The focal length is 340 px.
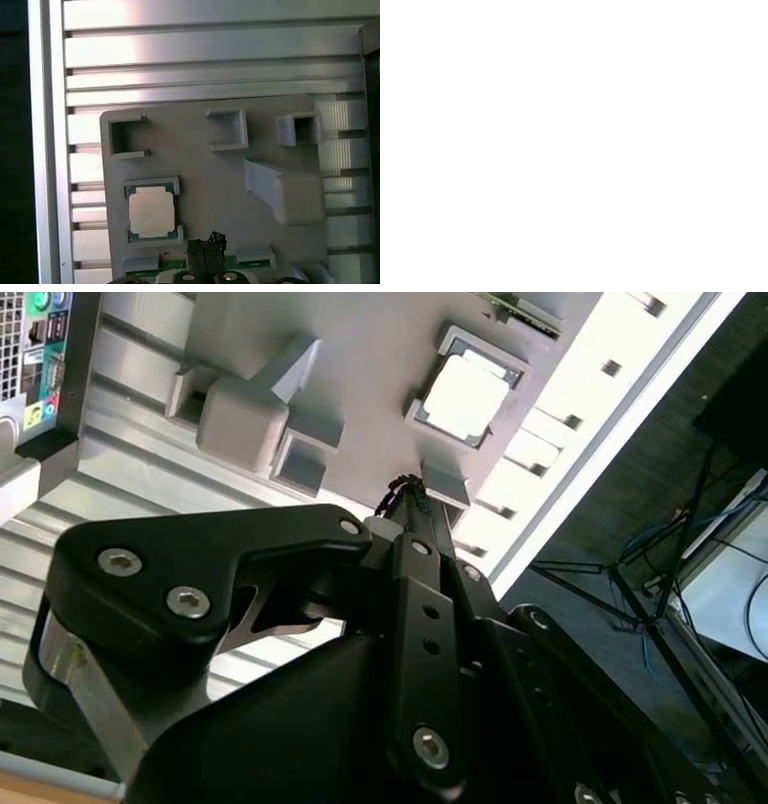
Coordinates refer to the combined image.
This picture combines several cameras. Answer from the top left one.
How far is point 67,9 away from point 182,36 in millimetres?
123

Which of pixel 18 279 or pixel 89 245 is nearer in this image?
pixel 89 245

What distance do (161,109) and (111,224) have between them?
0.126m

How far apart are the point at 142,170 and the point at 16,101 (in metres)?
1.010

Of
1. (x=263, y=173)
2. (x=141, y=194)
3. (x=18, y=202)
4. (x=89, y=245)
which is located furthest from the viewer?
(x=18, y=202)

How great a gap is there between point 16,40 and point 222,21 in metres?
1.068

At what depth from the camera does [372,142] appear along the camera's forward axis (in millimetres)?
332

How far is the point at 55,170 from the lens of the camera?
1.139 feet

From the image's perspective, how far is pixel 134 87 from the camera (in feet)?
1.127

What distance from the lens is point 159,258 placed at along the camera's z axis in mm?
334

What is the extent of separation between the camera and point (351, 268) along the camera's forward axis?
35.3cm

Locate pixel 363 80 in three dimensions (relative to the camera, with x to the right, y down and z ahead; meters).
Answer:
(0.174, -0.062, 0.334)

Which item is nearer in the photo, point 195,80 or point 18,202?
point 195,80

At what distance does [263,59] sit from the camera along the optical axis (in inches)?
13.59

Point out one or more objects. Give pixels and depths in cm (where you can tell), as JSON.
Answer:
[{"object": "cpu", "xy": [151, 212], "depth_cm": 32.4}, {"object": "green memory stick", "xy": [166, 265]}]

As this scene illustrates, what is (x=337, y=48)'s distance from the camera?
34.5 cm

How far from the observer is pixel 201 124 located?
1.110 ft

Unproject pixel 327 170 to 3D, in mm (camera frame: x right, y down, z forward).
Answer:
(142, 29, 350)
